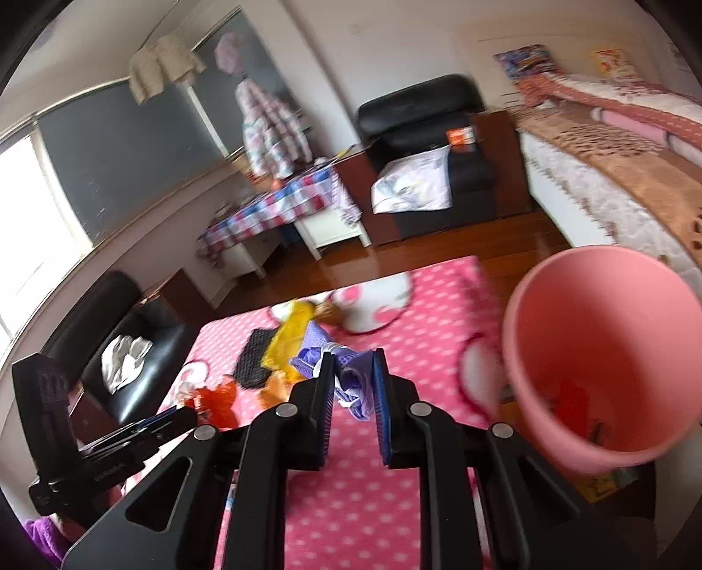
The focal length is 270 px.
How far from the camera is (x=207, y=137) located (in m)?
1.985

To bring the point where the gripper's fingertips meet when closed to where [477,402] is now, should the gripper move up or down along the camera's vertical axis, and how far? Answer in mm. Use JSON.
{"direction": "down", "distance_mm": 52}

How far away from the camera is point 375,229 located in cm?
145.2

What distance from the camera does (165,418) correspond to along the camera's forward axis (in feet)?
0.497

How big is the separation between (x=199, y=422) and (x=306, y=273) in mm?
1573

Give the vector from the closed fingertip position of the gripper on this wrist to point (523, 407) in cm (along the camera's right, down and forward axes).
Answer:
(12.0, 4.7, 2.1)

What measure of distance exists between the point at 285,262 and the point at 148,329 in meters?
1.138

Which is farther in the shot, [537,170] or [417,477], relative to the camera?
[537,170]

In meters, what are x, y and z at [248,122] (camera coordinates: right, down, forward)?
(-0.666, -1.072, 1.413)

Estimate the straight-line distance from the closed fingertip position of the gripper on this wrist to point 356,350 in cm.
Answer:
17.8

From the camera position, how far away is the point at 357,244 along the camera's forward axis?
1.696 meters

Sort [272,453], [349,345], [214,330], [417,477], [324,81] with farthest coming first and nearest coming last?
1. [324,81]
2. [214,330]
3. [349,345]
4. [417,477]
5. [272,453]

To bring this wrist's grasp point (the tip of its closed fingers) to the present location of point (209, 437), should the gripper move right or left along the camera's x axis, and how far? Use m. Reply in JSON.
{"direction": "left", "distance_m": 0.042}

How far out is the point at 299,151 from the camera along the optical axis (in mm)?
1628

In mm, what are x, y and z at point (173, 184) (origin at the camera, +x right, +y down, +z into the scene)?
(-1410, -830, 1682)

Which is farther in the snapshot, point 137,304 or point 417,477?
point 137,304

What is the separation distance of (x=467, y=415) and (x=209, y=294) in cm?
213.3

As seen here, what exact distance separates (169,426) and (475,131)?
1388mm

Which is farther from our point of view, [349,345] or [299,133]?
[299,133]

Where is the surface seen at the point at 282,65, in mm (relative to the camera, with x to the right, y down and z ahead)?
(-505, -1618, 1406)

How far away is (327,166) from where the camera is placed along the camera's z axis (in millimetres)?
1399

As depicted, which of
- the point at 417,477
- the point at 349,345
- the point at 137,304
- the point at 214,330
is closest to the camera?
the point at 417,477

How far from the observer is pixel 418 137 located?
1.421 metres

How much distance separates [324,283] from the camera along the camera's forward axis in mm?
1517

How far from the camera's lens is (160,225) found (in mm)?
1572

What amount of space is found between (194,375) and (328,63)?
2.047 m

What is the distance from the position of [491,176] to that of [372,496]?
1285 millimetres
